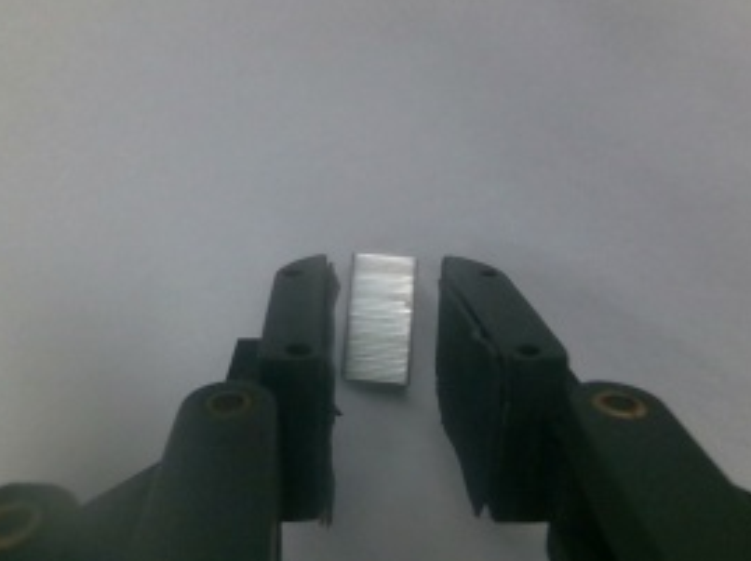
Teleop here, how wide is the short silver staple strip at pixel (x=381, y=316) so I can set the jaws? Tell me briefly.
Approximately 13 mm.
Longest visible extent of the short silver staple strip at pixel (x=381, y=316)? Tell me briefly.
It measures roughly 26 mm.
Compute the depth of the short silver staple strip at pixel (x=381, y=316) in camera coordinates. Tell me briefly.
It's roughly 122 mm from the lens.
